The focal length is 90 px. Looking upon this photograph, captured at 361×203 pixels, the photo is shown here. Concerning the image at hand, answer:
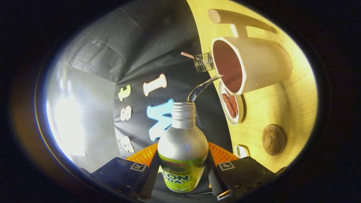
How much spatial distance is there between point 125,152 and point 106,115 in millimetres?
567

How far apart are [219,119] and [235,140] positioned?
198mm

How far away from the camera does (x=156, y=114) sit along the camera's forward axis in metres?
0.725

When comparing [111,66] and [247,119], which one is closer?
[247,119]

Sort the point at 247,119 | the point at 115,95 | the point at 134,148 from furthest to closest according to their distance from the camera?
1. the point at 115,95
2. the point at 134,148
3. the point at 247,119

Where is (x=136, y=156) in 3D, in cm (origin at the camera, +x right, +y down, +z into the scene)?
(-5.4, 6.9, 8.3)

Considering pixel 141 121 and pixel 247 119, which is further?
pixel 141 121

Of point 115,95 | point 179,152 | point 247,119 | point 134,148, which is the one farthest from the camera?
point 115,95

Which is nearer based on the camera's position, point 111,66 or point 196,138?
point 196,138

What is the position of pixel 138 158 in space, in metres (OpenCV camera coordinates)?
(-0.051, 0.069, 0.079)

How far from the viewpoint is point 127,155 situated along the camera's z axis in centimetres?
73.5

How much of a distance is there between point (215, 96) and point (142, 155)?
0.614 m

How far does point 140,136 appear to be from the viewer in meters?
0.723

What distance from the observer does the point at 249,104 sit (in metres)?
0.235

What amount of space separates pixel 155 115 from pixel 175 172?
67.7 cm

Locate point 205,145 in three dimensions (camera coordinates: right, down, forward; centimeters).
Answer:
(2.7, 5.5, 9.6)

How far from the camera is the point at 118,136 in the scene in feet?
2.740

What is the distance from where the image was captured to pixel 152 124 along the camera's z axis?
715 millimetres

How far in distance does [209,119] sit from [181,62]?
2.109ft

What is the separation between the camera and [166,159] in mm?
85

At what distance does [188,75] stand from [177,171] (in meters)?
0.752

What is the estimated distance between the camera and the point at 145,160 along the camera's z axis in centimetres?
7.8

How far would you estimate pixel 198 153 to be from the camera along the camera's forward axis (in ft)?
0.279
